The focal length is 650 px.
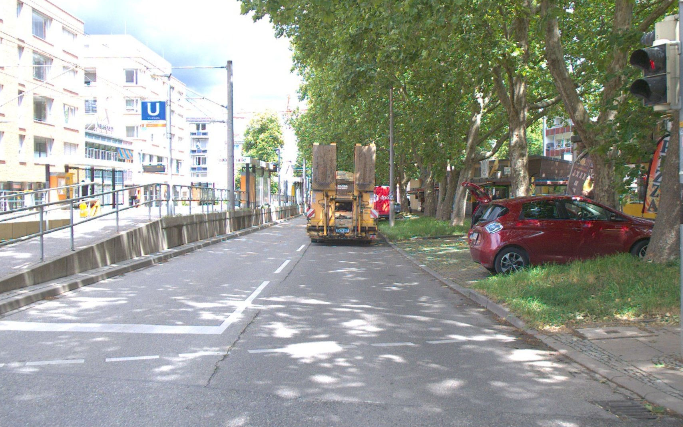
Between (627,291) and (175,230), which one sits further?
(175,230)

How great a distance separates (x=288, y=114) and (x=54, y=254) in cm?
4857

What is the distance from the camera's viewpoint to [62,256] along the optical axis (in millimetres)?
11534

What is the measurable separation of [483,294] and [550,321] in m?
2.28

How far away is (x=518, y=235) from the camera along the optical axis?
1251 centimetres

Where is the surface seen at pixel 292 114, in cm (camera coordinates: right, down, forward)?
(-451, -864, 5918)

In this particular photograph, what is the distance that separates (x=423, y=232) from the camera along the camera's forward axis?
2665cm

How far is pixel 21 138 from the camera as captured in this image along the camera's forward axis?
4253cm

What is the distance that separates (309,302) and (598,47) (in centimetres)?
668

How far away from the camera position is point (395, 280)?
42.9ft

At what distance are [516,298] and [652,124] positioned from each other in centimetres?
404

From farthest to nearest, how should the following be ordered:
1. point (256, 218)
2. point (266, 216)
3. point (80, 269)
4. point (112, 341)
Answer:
point (266, 216)
point (256, 218)
point (80, 269)
point (112, 341)

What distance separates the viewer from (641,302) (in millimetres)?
8304

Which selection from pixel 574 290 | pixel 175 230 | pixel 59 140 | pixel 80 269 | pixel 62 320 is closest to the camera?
pixel 62 320

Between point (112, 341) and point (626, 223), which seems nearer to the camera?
point (112, 341)

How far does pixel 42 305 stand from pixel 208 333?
3.19 m

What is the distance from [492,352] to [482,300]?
3.23m

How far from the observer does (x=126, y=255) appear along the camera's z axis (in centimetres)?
1463

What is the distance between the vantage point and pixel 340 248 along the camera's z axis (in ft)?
70.8

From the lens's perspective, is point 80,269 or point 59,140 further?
point 59,140

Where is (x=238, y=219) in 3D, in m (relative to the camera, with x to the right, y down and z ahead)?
(-4.70, 0.26, 29.51)

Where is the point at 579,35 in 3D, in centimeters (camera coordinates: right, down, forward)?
(421, -299, 1131)

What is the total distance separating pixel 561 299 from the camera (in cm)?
897
